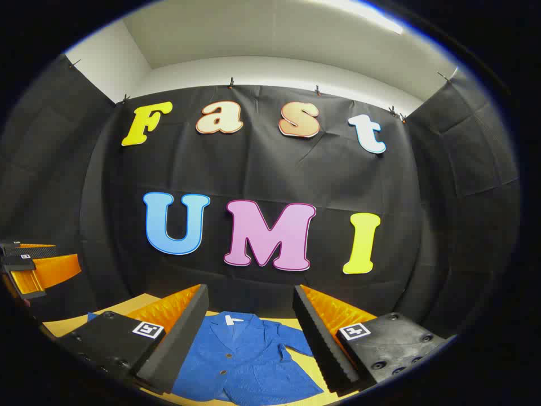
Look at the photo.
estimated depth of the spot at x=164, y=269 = 672 millimetres.
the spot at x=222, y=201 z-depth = 704 millimetres.
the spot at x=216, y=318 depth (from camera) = 613 millimetres.
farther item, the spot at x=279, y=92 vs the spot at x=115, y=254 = The spot at x=279, y=92.
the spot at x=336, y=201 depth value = 718 millimetres.
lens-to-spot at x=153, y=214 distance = 670 millimetres.
